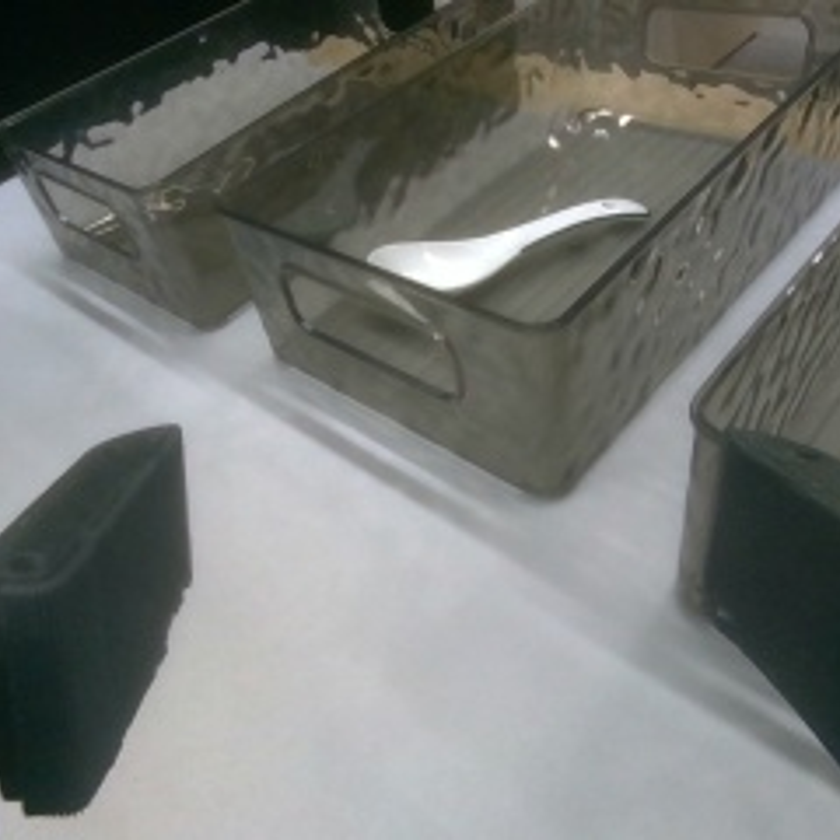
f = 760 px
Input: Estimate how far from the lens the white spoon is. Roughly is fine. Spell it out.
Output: thirty-three centimetres
